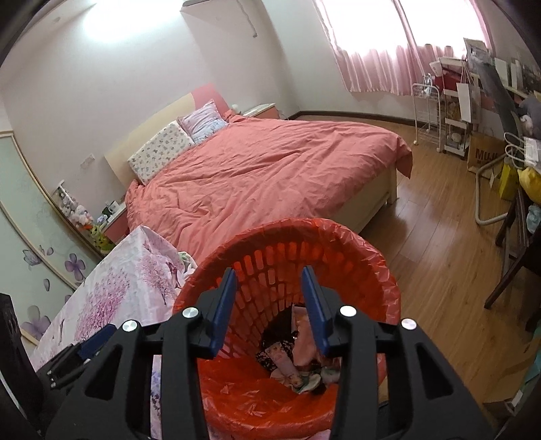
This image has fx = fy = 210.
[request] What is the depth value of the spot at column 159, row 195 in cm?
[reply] 138.1 cm
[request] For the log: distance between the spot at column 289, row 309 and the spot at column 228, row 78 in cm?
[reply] 264.5 cm
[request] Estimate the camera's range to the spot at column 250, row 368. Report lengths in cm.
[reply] 29.2 cm
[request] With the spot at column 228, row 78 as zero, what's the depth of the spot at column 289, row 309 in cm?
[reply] -170.1 cm
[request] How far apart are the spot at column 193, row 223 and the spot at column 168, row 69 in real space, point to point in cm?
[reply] 206.3 cm
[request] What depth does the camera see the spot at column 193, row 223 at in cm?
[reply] 85.1 cm
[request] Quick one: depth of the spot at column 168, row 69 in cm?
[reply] 167.5 cm
